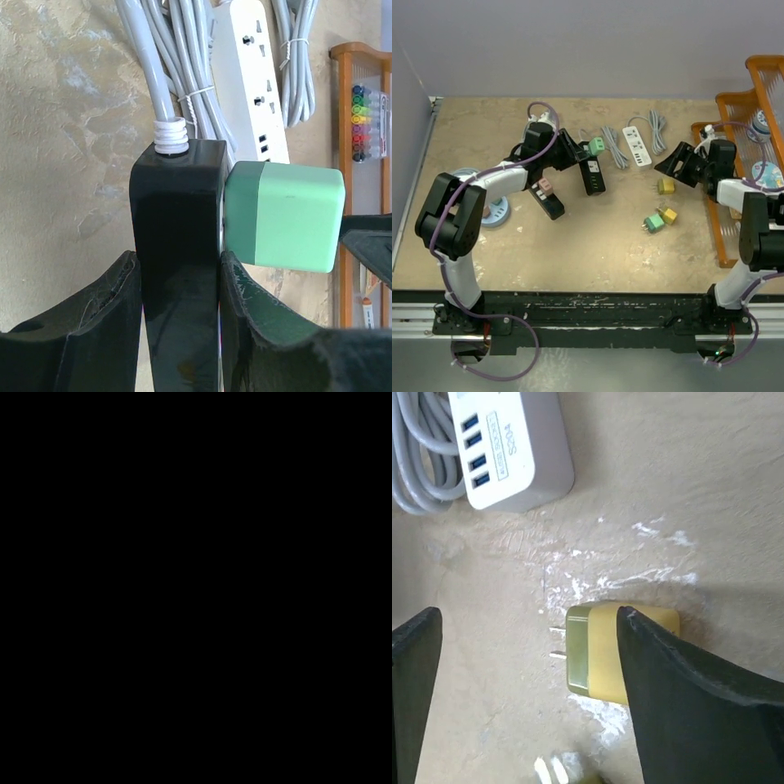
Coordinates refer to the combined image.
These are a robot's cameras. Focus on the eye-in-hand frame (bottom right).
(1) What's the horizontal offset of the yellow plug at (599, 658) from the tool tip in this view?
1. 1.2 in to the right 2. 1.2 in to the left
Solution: 1.
